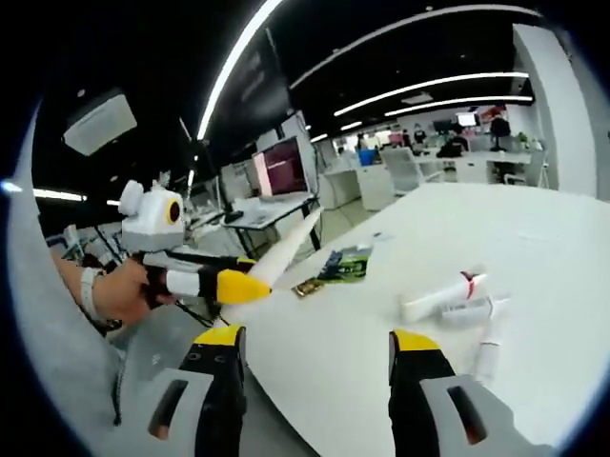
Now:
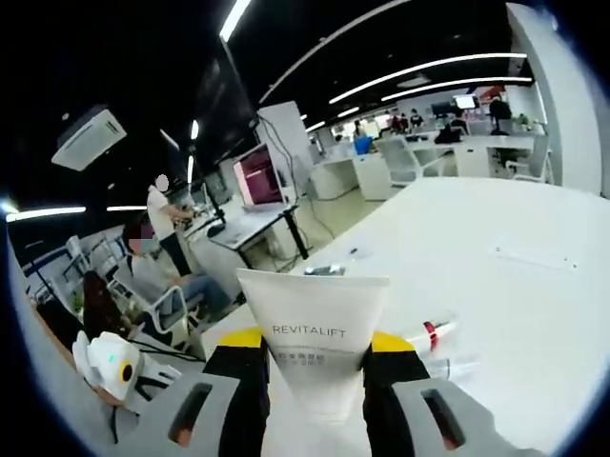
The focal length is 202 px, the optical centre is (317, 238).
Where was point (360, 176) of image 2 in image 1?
[362, 187]
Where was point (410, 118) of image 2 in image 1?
[413, 133]
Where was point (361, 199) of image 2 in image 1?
[363, 209]
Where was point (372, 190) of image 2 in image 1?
[373, 201]
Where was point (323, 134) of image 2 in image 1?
[325, 147]
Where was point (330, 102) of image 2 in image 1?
[335, 114]
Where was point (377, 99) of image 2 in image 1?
[381, 114]
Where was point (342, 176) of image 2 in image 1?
[345, 186]
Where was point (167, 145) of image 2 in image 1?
[180, 136]
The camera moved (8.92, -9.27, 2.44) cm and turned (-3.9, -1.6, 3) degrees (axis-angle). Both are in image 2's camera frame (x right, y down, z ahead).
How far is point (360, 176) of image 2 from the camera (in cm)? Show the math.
In image 1: (362, 187)
Lens distortion: small
Corrected for the turn = (362, 187) rotated by (3.9, 1.6, -3) degrees = (366, 169)
Shift in y = 169 − 176 = -7 px, too small to triangulate
Estimated depth ≈ 284.2 cm
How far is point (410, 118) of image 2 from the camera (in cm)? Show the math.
In image 1: (413, 133)
Lens distortion: too large to triangulate
Estimated depth ≈ 430.2 cm
